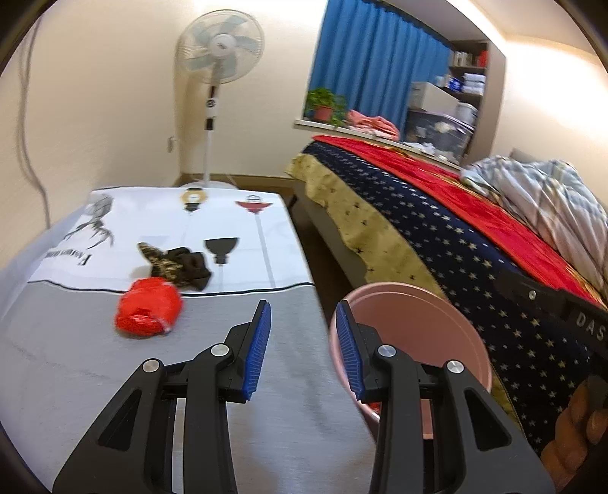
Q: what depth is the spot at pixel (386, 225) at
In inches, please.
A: 19.5
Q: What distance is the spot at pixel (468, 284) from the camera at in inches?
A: 11.9
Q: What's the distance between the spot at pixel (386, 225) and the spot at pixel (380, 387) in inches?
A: 18.5
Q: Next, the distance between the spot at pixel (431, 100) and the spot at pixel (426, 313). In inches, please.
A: 94.6
